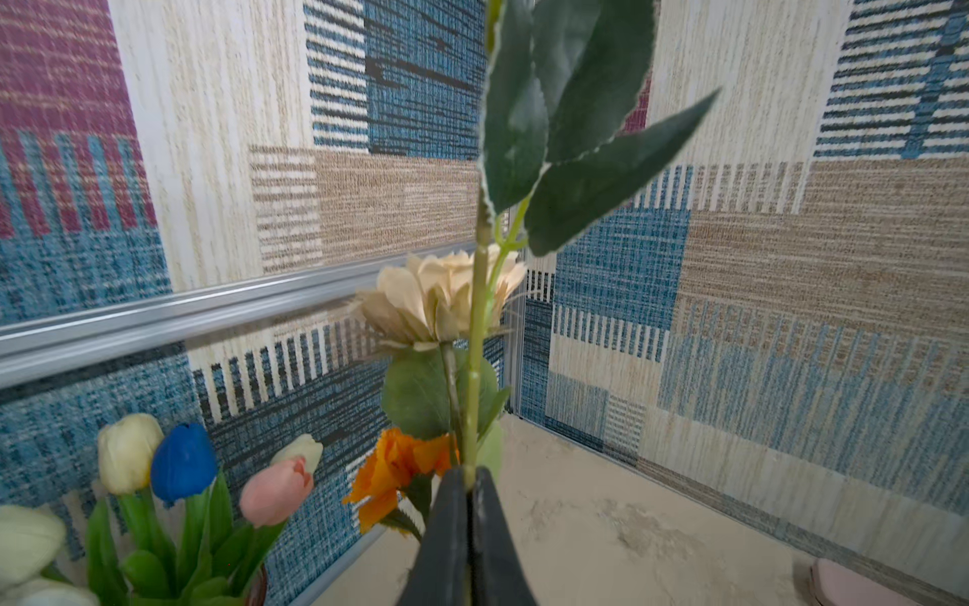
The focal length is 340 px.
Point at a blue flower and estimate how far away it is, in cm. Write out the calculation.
Position in the image: (183, 465)
Opposite edges: (171, 432), (191, 495)
Size in the image = √((191 − 171)² + (495 − 432)²) = 66 px
Actual size ≈ 4.0 cm
Depth = focal length × actual size ÷ size in the image = 340 × 4.0 ÷ 66 = 20.6 cm
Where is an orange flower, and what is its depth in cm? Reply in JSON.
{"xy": [401, 457], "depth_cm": 18.4}
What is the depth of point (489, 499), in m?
0.078
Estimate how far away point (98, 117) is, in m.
0.241
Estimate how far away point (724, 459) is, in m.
0.579
